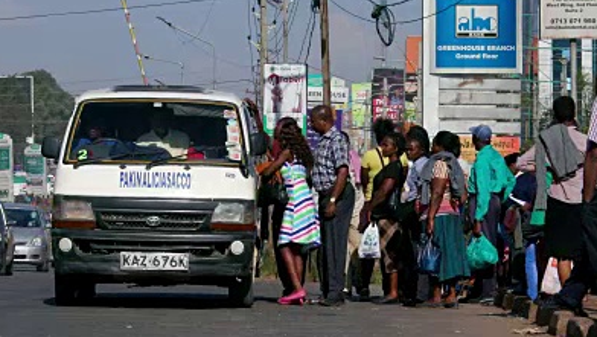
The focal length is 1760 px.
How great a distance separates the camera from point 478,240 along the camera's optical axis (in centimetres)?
1758

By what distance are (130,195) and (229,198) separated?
90 centimetres

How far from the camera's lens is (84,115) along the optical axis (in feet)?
55.0

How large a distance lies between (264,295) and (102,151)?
15.9ft

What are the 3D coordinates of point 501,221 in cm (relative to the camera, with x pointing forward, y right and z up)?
(1876, 217, -57)

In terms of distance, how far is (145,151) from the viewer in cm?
1645

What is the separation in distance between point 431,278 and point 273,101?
3435cm

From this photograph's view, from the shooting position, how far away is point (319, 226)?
17.6 meters

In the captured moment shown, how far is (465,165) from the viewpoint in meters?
21.4

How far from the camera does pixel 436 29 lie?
53.5 metres

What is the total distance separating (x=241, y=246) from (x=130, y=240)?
3.34 feet

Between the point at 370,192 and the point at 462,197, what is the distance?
80.7 inches

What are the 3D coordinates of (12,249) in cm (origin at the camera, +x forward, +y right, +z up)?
(3299, -533, -151)

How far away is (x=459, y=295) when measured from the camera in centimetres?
1985

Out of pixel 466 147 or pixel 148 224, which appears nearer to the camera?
pixel 148 224

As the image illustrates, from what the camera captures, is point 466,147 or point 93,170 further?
point 466,147

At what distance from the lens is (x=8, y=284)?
24.2 metres

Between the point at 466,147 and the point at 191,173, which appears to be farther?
the point at 466,147

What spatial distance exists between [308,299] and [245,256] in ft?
7.87

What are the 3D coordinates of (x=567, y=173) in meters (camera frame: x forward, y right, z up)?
(13.47, 2.06, -0.04)

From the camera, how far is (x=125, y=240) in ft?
52.2
